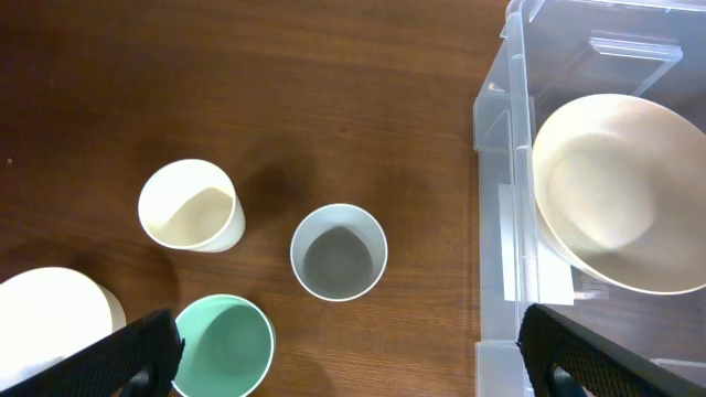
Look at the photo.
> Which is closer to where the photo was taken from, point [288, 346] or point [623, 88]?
Point [288, 346]
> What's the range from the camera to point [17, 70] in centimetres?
Around 41.9 cm
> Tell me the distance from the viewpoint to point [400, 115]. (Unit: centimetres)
Around 42.2 cm
